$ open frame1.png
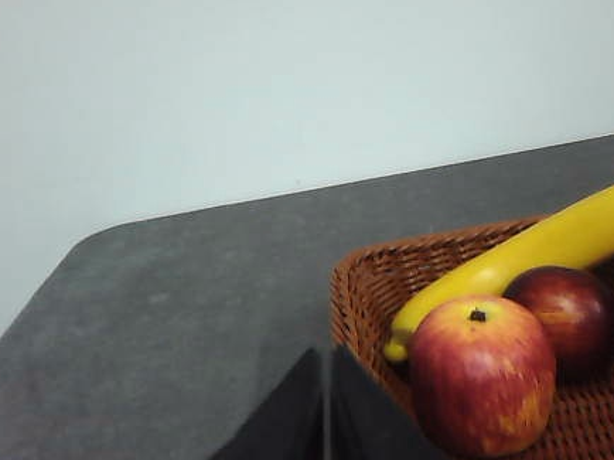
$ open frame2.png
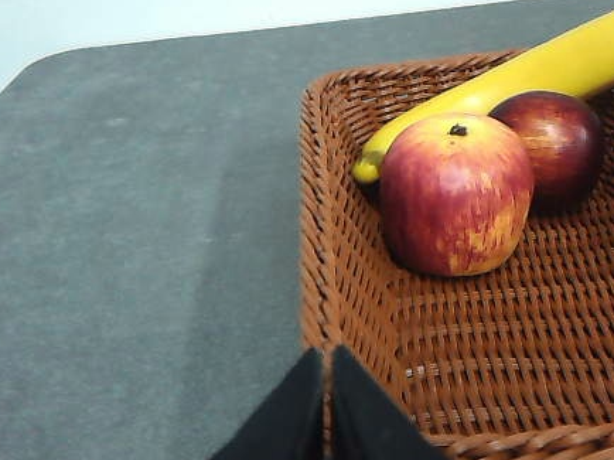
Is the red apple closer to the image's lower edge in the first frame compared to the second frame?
Yes
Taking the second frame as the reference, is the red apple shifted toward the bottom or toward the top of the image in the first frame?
Toward the bottom
